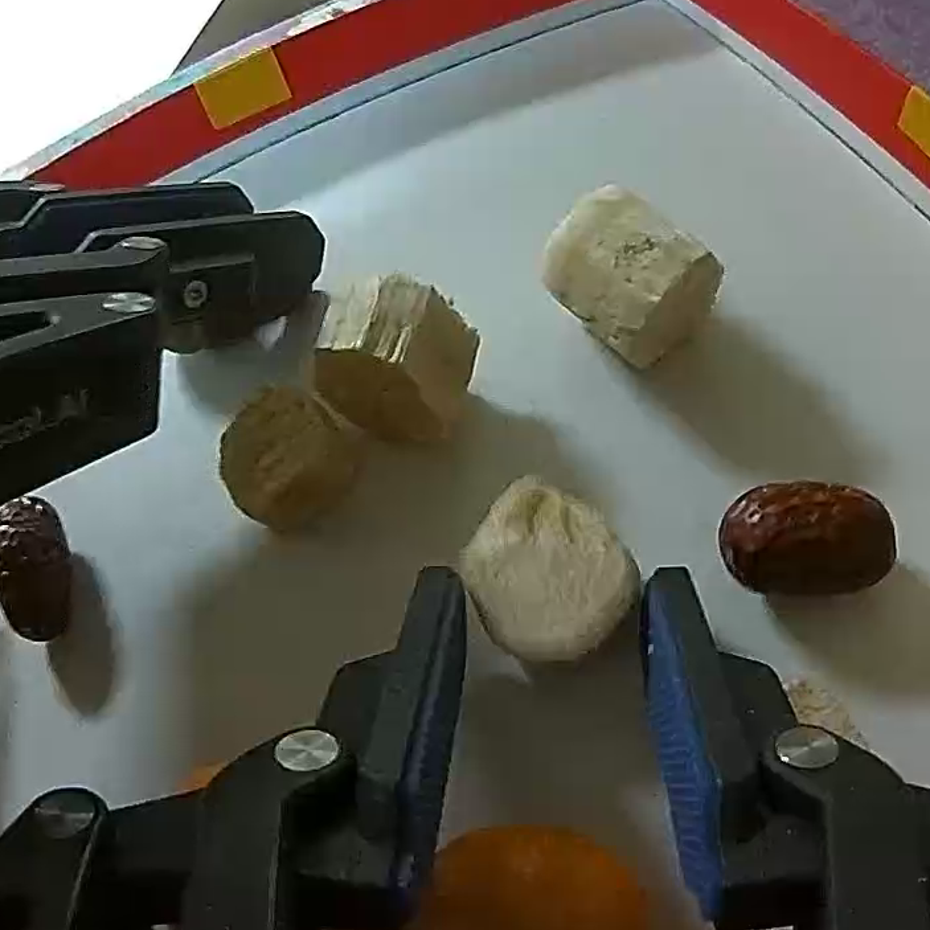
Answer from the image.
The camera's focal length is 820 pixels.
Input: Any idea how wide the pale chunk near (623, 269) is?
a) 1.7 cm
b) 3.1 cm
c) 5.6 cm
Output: b
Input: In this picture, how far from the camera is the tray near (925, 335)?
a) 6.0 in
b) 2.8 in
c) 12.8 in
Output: a
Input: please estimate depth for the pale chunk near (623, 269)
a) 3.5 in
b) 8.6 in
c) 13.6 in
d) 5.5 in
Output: d
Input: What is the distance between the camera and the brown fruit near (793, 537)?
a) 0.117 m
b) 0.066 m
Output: a
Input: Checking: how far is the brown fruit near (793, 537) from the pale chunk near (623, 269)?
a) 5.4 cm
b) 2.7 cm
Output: a
